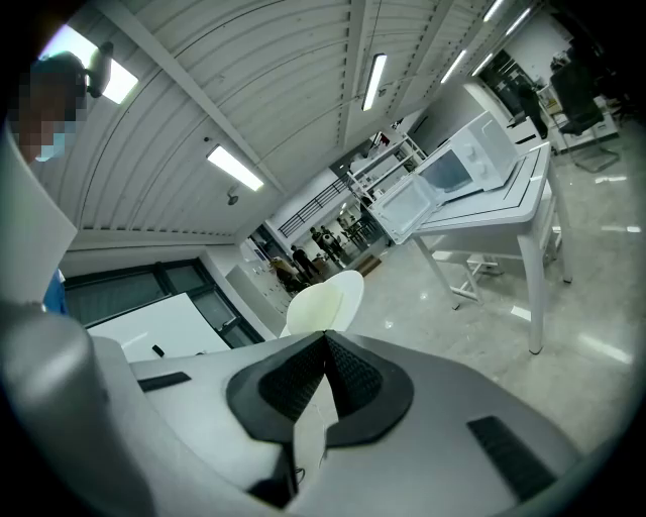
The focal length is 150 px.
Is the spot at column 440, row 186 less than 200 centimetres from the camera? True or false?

true

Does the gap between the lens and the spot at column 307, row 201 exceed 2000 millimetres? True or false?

true

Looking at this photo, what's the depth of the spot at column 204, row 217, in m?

2.337 metres

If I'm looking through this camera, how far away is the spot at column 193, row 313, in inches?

52.5 inches

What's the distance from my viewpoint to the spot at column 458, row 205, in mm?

521 millimetres

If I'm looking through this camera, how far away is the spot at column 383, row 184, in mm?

3178 millimetres

